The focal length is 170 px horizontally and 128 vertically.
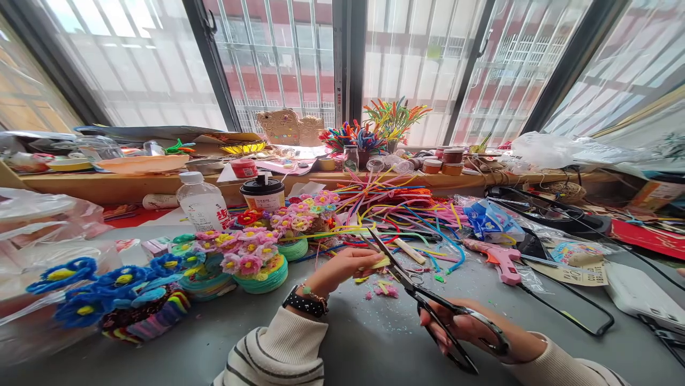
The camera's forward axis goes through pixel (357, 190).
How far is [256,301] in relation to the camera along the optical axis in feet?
0.89

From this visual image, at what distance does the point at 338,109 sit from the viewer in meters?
1.02

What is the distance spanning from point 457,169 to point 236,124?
123.4cm

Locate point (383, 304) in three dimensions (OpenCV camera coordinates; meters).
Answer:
(0.041, 0.243, 0.271)

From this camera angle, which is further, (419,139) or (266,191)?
(419,139)

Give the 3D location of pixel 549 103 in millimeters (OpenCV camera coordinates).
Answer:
(1255, -756, 1105)

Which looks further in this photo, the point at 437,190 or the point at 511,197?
the point at 511,197

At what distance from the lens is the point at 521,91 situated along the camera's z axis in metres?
1.12

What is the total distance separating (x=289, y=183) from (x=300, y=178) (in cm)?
4.2

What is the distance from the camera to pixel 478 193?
641mm

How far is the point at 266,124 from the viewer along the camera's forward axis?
1.02 meters

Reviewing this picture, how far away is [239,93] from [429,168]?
1169 millimetres

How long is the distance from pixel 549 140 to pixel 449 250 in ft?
2.62

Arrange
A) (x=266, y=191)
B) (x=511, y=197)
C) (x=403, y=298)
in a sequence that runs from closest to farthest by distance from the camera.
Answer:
(x=403, y=298) → (x=266, y=191) → (x=511, y=197)

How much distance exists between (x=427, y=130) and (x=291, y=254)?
4.081ft

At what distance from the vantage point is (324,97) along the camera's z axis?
1.01m

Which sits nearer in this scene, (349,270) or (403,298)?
(349,270)

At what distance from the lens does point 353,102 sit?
3.222 ft

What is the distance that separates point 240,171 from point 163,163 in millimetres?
342

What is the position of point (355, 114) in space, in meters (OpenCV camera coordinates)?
(-0.011, -0.603, 1.007)

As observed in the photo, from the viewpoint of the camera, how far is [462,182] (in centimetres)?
61.3

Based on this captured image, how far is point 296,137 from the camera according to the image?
41.99 inches

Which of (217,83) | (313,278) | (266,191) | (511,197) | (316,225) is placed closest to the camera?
(313,278)
